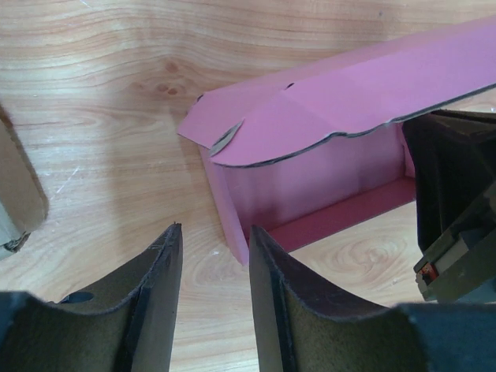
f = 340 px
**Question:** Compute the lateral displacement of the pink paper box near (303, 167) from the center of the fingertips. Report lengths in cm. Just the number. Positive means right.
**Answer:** 5.0

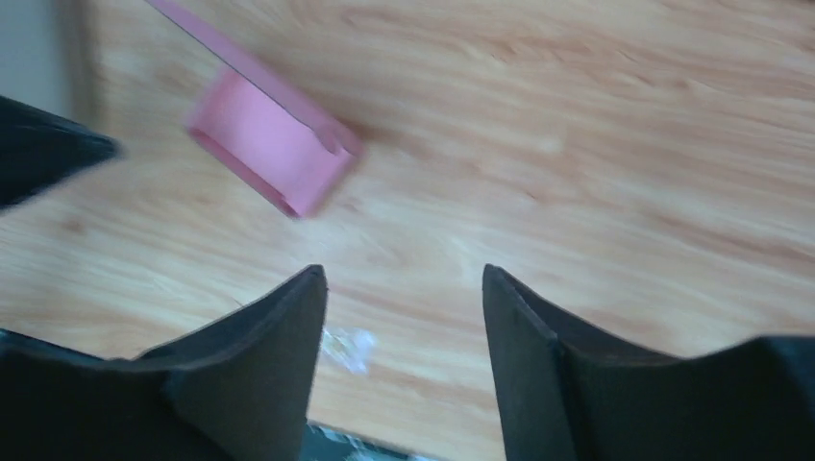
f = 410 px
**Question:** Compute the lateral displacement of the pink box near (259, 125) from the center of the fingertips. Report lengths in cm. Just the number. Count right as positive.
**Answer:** -12.1

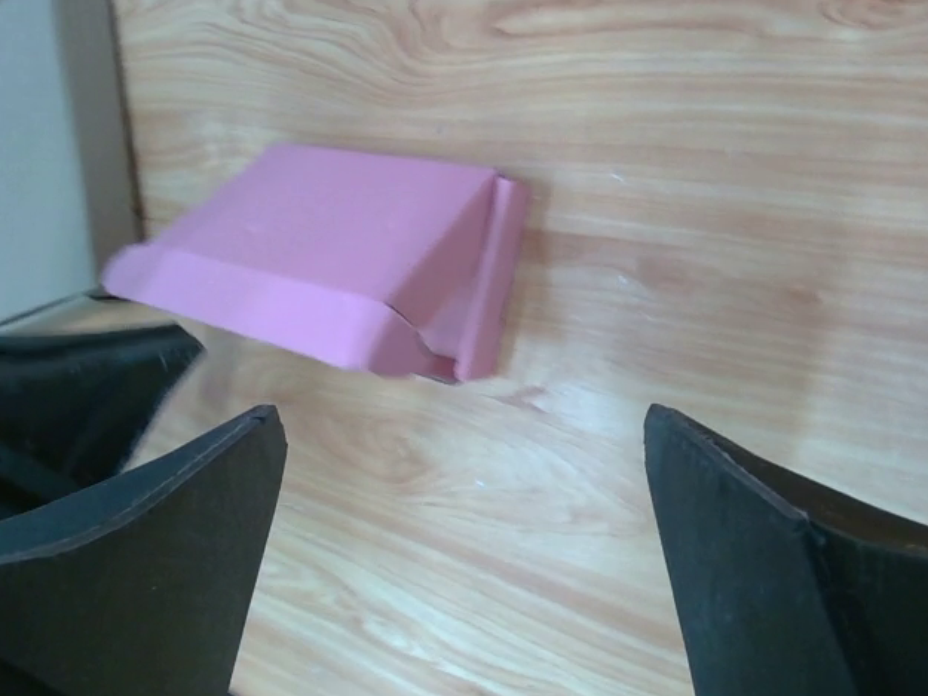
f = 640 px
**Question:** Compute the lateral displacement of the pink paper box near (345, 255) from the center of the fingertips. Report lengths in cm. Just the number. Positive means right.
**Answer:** -3.6

